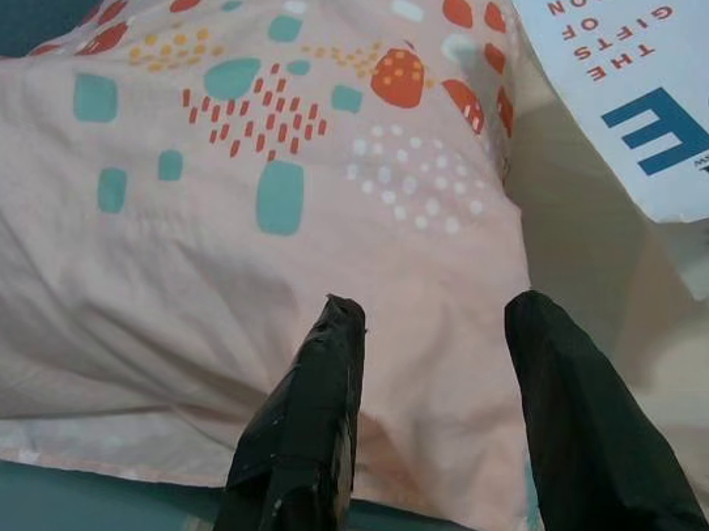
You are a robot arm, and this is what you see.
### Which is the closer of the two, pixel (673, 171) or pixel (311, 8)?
pixel (673, 171)

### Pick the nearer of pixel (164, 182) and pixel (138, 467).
pixel (164, 182)

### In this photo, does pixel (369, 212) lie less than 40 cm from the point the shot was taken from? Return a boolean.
True

